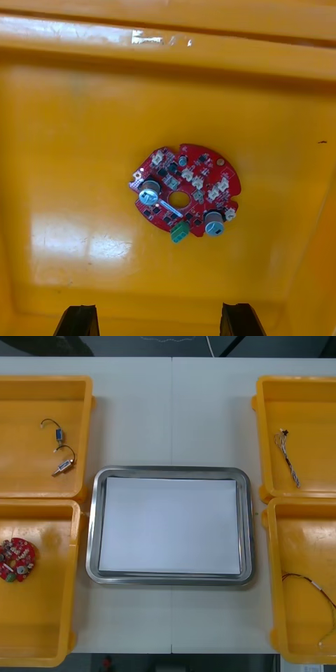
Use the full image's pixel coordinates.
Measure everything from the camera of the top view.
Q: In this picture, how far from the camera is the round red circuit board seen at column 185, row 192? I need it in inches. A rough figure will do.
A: That's 9 inches.
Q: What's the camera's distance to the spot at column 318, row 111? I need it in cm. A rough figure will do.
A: It's roughly 22 centimetres from the lens.
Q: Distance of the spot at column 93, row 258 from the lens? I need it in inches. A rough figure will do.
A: Depth: 11 inches.
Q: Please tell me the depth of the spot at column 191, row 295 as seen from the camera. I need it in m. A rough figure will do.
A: 0.29 metres, roughly.
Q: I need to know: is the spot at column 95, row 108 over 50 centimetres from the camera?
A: No
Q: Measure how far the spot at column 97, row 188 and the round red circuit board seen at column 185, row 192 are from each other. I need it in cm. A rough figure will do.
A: Estimated: 8 centimetres.
